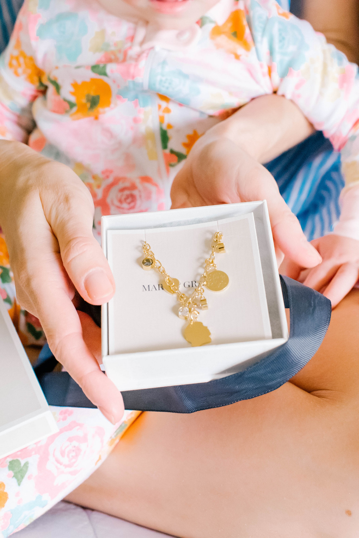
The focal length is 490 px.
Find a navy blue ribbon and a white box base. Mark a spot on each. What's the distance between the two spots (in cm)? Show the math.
Navy blue ribbon: at (228, 385), depth ≈ 25.3 cm
White box base: at (206, 354), depth ≈ 22.6 cm
Offset across the image ≈ 2.5 cm
Depth offset = 25.3 - 22.6 = 2.7 cm
Distance = √(offset across the image² + depth offset²) = √(2.5² + 2.7²) = 3.7 cm
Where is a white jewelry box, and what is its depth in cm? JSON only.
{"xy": [184, 257], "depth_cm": 26.2}
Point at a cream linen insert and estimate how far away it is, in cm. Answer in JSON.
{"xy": [186, 264], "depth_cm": 26.0}
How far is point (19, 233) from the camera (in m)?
0.278
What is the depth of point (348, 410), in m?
0.292
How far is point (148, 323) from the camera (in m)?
0.241
